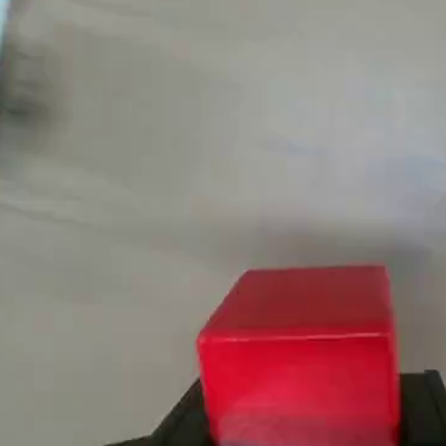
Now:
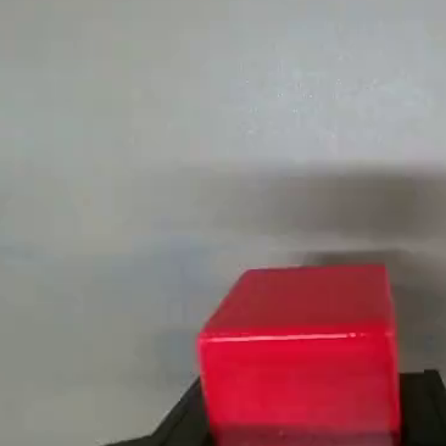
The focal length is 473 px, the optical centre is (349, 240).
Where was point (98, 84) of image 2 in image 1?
[385, 37]
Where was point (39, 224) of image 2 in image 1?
[317, 131]
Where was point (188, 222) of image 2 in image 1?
[429, 144]
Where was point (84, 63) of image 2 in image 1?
[378, 21]
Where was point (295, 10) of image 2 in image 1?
out of view
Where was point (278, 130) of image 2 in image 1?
out of view
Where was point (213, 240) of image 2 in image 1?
[445, 160]
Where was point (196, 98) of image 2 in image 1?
out of view
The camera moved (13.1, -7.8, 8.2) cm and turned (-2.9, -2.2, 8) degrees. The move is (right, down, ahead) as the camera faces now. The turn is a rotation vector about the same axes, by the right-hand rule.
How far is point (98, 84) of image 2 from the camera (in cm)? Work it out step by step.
Match in image 1: (385, 37)
Lens distortion: small
Without the rotation = (385, 37) rotated by (2.9, 2.2, -8) degrees = (373, 3)
Parallax in x = 373 − 98 = 275 px
Pixels from centre = 373 − 349 = 24 px
Depth = (focal length × move right − pixels from centre × move ahead) / parallax = (473 × 13.1 − 24 × 8.2) / 275 = (6196.3 − 196.8) / 275 = 5999.5 / 275 = 21.8 cm
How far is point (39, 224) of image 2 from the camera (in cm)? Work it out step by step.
Match in image 1: (317, 131)
Lens distortion: small
Without the rotation = (317, 131) rotated by (2.9, 2.2, -8) degrees = (318, 110)
Parallax in x = 318 − 39 = 279 px
Pixels from centre = 318 − 349 = -31 px
Depth = (focal length × move right − pixels from centre × move ahead) / parallax = (473 × 13.1 − (-31) × 8.2) / 279 = (6196.3 − (-254.2)) / 279 = 6450.5 / 279 = 23.1 cm
